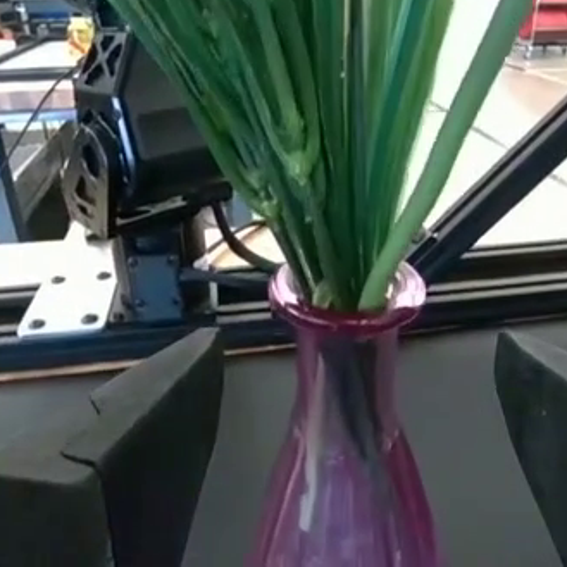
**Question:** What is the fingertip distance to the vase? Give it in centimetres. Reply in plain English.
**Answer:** The distance separating the vase from the fingertips is 3.9 centimeters.

